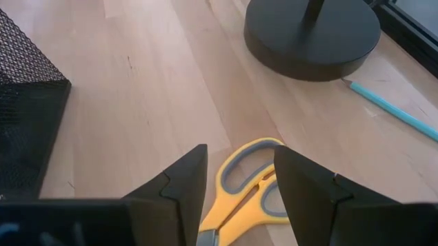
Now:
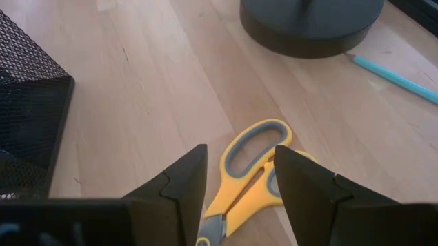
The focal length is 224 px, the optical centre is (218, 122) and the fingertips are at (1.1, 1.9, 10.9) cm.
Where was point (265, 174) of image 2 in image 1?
[260, 192]
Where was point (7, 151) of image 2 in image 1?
out of view
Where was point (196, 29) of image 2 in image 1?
[200, 42]
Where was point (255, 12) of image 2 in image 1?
[259, 34]
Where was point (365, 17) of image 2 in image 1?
[362, 46]
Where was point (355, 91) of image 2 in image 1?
[351, 116]
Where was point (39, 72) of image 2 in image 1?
[37, 74]
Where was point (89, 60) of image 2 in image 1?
[90, 65]
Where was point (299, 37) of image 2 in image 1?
[300, 61]
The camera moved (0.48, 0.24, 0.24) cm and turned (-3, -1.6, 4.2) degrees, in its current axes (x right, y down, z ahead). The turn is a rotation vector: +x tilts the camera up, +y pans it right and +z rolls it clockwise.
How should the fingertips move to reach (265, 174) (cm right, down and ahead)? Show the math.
In image 1: (260, 192)
Lens distortion: small
With the camera's turn undone = (260, 192) rotated by (3, 1.6, -4.2) degrees = (270, 176)
Shift in x = 270 - 265 = 5 px, too small to triangulate
Depth by eye ≈ 17.0 cm
Right of the camera = (x - centre x) × depth / focal length = (265 - 218) × 17.0 / 224 = 3.6 cm
Down from the camera = (y - centre y) × depth / focal length = (174 - 122) × 17.0 / 224 = 3.9 cm
Offset = (right, down, depth) - fingertips = (3.6, 3.9, 17.0) - (1.1, 1.9, 10.9) = (2.5, 2.0, 6.1) cm
Would the fingertips close on that exact spot? no
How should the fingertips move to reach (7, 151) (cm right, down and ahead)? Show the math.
In image 1: out of view, so can't triangulate
Depth by eye ≈ 17.1 cm
Right of the camera ≈ -16.3 cm
Down from the camera ≈ 2.2 cm
Offset = (right, down, depth) - fingertips = (-16.3, 2.2, 17.1) - (1.1, 1.9, 10.9) = (-17.4, 0.3, 6.2) cm
Would the fingertips close on that exact spot? no
